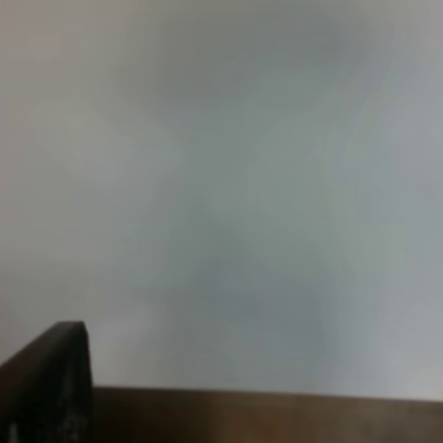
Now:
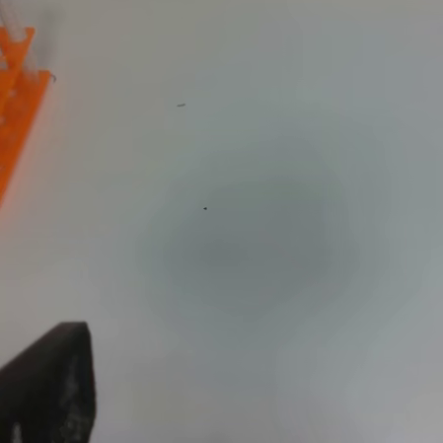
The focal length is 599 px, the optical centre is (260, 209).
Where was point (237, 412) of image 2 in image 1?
[238, 232]
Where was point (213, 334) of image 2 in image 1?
[212, 147]
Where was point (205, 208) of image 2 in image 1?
out of view
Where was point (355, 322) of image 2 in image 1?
[372, 134]
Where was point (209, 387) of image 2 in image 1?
[208, 205]
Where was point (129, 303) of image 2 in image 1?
[115, 108]
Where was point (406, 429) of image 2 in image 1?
[418, 252]
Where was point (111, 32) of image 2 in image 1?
out of view
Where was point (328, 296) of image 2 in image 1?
[343, 103]
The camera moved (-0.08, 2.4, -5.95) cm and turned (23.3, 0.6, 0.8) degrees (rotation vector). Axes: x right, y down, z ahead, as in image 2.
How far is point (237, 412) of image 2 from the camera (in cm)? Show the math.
In image 1: (238, 232)
Lens distortion: small
Without the rotation = (238, 232) rotated by (-23.3, -0.6, -0.8) degrees = (231, 495)
Disparity in y = 495 - 412 = 83 px
Pixels from centre = 495 - 209 = 286 px
Depth = (focal length * move down - pixels from centre * move ahead) / disparity = (599 * 2.4 - 286 * (-5.95)) / 83 = (1437.6 - (-1701.7)) / 83 = 3139.3 / 83 = 37.8 cm
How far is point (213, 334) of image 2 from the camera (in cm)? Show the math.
In image 1: (212, 147)
Lens distortion: small
Without the rotation = (212, 147) rotated by (-23.3, -0.6, -0.8) degrees = (204, 397)
Disparity in y = 397 - 334 = 63 px
Pixels from centre = 397 - 209 = 188 px
Depth = (focal length * move down - pixels from centre * move ahead) / disparity = (599 * 2.4 - 188 * (-5.95)) / 63 = (1437.6 - (-1118.6)) / 63 = 2556.2 / 63 = 40.6 cm
